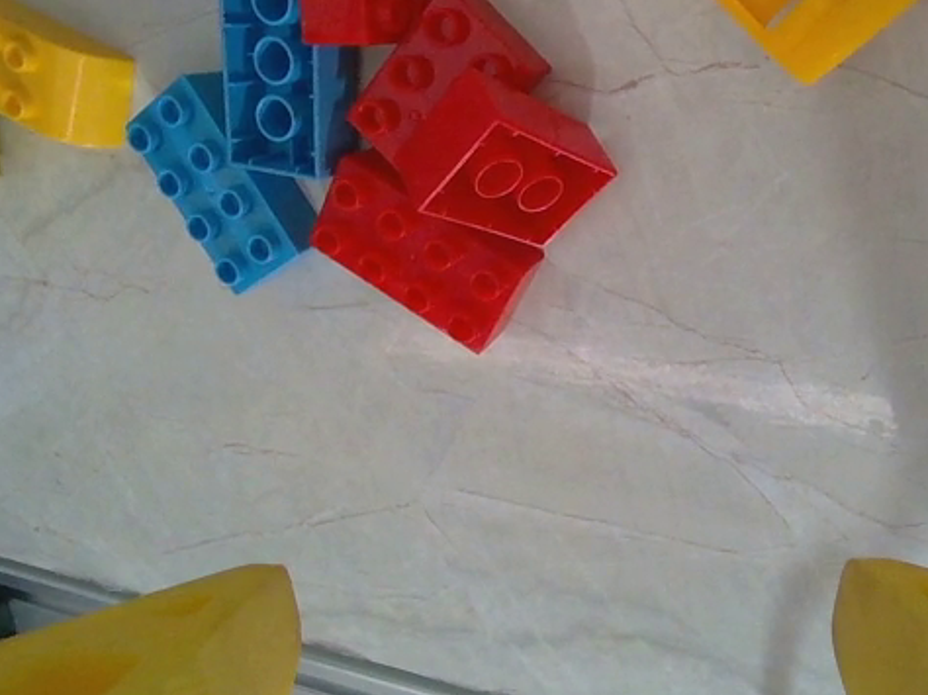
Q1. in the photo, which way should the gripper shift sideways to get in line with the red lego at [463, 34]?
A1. left

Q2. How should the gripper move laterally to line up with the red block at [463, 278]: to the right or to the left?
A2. left

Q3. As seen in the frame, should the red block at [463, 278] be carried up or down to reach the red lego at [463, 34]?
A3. up

